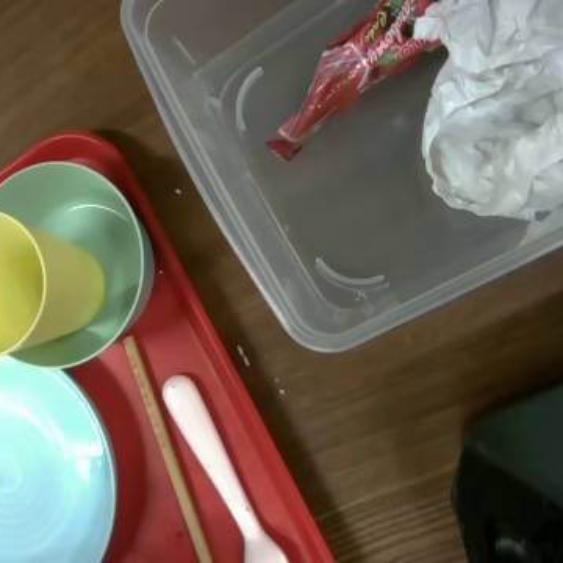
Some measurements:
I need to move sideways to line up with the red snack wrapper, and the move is 7.9 cm right.
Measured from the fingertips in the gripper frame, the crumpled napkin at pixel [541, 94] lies 16.4 cm right, 5.1 cm up and 19.5 cm forward.
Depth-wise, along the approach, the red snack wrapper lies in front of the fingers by 23.0 cm.
